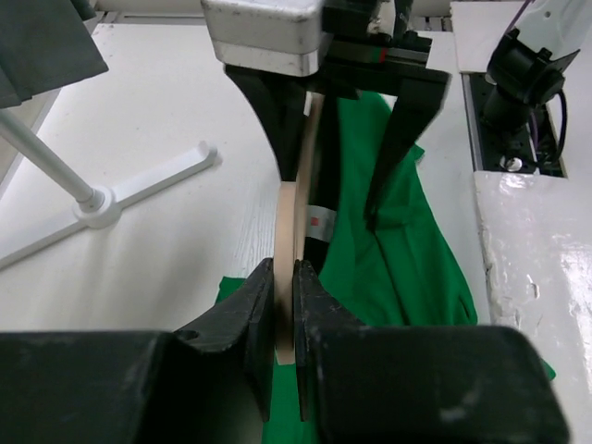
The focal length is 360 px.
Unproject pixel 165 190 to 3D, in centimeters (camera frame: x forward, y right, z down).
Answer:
(53.4, -19.7, -5.5)

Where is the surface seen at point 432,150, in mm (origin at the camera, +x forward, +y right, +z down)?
(545, 202, -116)

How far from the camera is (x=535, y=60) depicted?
426 millimetres

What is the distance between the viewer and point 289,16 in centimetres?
11.5

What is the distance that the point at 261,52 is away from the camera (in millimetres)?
133

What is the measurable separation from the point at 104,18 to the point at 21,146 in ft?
1.750

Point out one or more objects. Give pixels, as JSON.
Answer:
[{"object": "pale beige hanger", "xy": [285, 240]}]

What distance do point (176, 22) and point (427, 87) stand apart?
0.726 metres

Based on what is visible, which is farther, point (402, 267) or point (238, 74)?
point (402, 267)

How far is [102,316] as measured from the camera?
1.489 ft

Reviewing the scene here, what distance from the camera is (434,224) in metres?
0.457

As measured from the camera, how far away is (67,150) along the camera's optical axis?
579mm

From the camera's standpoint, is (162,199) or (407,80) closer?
(407,80)

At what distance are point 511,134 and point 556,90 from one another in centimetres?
9.2

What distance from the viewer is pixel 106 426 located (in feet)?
0.095

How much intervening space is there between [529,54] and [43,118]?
2.417ft

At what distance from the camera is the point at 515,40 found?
437 millimetres

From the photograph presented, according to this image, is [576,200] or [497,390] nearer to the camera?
[497,390]
